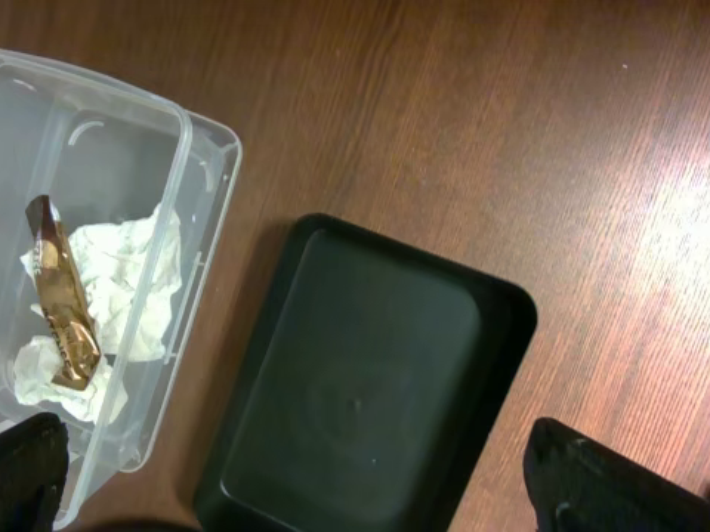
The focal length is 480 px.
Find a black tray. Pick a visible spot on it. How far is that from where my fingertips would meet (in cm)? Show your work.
Where the fingertips would meet: at (292, 441), depth ≈ 9.5 cm
Black tray: at (391, 337), depth ≈ 38.4 cm
Ahead = object depth - fingertip depth = 38.4 - 9.5 = 28.9 cm
Right of the fingertips ≈ 7.9 cm
Down from the fingertips ≈ 2.3 cm
Straight-line distance = sqrt(ahead^2 + right^2 + down^2) = sqrt(28.9^2 + 7.9^2 + 2.3^2) = 30.0 cm
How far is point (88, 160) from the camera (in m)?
0.439
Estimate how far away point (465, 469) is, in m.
0.371
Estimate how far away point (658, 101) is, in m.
0.340
